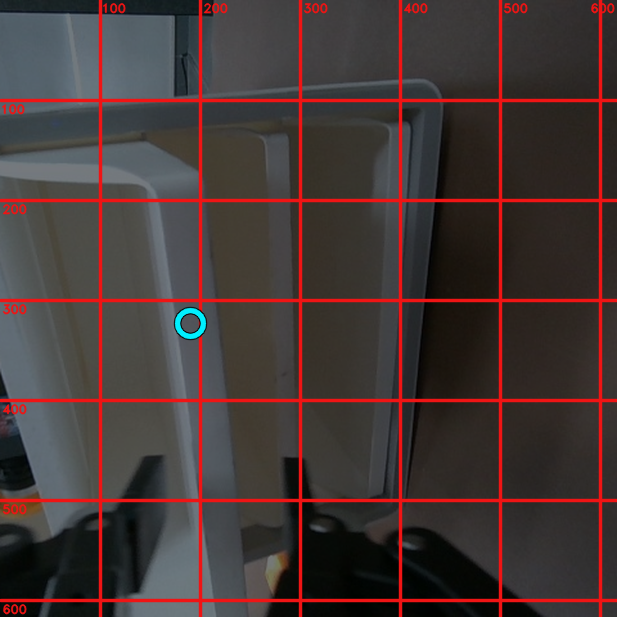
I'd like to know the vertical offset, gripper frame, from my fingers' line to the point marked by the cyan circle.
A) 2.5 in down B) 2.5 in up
B) 2.5 in up
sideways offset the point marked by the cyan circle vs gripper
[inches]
0.2 in to the left
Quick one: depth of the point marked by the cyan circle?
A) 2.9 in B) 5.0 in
B) 5.0 in
